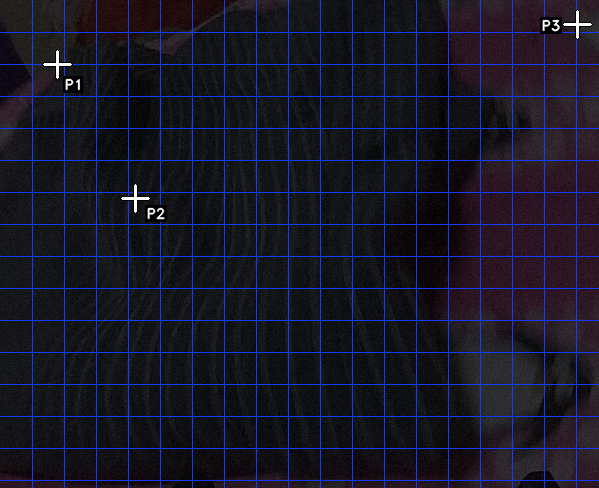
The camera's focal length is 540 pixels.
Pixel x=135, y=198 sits 28.8 cm from the camera.
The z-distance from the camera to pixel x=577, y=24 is 26.2 cm.
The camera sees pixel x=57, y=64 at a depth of 122.0 cm.
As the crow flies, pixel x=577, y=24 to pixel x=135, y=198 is 26.3 cm.
